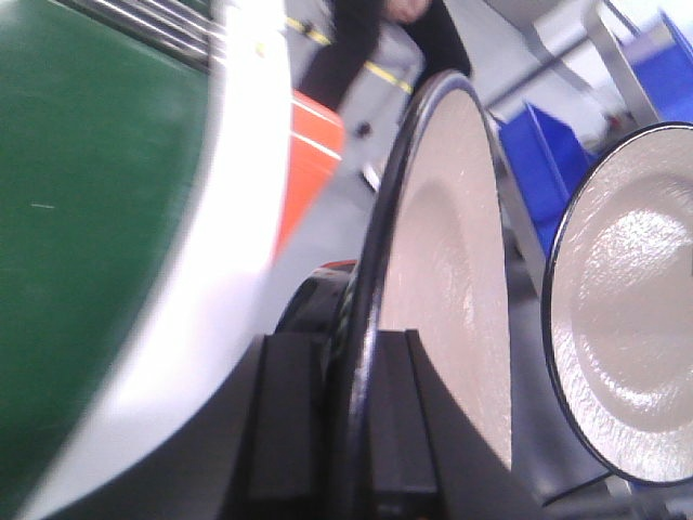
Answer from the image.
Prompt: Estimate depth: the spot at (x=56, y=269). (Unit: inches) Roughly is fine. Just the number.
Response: 13

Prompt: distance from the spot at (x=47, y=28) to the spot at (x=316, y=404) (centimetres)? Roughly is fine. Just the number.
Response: 43

